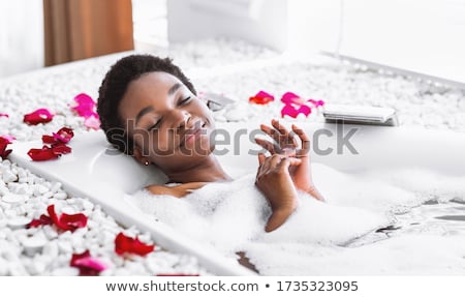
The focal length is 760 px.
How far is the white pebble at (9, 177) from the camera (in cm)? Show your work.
Opposite edges: (0, 175), (17, 175)
Real size ≈ 4.5 cm
Size in the image = 17 − 0 = 17 px
Depth = focal length × real size ÷ size in the image = 760 × 4.5 ÷ 17 = 201.2 cm
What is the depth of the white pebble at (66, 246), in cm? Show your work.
Opposite edges: (58, 247), (72, 247)
Real size ≈ 2.9 cm
Size in the image = 72 − 58 = 14 px
Depth = focal length × real size ÷ size in the image = 760 × 2.9 ÷ 14 = 157.4 cm
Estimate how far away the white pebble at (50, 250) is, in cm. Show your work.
Opposite edges: (51, 241), (51, 257)
Real size ≈ 3.5 cm
Size in the image = 257 − 241 = 16 px
Depth = focal length × real size ÷ size in the image = 760 × 3.5 ÷ 16 = 166.2 cm
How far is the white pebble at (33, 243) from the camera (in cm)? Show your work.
Opposite edges: (21, 243), (46, 243)
Real size ≈ 5.3 cm
Size in the image = 46 − 21 = 25 px
Depth = focal length × real size ÷ size in the image = 760 × 5.3 ÷ 25 = 161.1 cm
